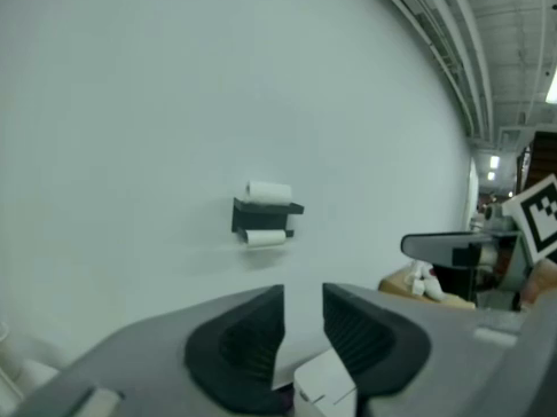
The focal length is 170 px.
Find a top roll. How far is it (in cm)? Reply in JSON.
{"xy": [267, 191], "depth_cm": 38.4}
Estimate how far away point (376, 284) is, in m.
0.920
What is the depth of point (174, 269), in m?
0.374
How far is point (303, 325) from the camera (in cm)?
64.5
